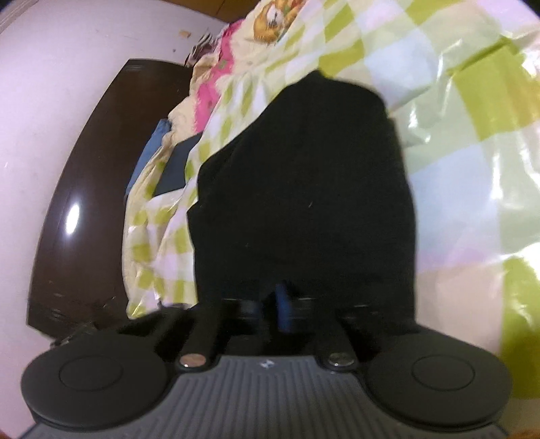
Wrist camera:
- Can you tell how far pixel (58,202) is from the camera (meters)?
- ~0.874 meters
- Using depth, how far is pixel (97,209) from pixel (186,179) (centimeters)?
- ~58.0 centimeters
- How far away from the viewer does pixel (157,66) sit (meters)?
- ~1.222 meters
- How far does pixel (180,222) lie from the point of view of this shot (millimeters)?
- ~552 millimeters
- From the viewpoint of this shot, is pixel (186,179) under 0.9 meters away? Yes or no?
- yes
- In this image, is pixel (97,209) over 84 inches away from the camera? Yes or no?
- no
